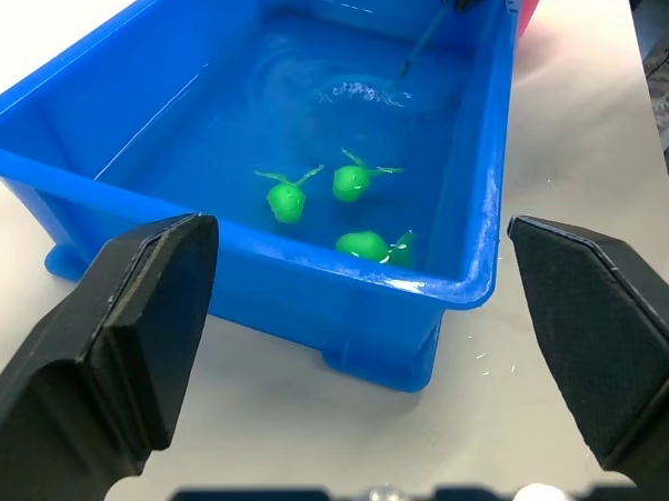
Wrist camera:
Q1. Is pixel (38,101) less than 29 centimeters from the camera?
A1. Yep.

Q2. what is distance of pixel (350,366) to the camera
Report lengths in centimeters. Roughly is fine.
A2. 19 centimeters.

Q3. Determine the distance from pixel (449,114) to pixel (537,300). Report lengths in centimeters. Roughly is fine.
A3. 24 centimeters.

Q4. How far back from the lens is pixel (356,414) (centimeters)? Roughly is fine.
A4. 19 centimeters.

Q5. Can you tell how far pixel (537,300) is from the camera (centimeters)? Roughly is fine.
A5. 9 centimeters.

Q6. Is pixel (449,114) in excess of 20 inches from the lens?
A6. Nope.

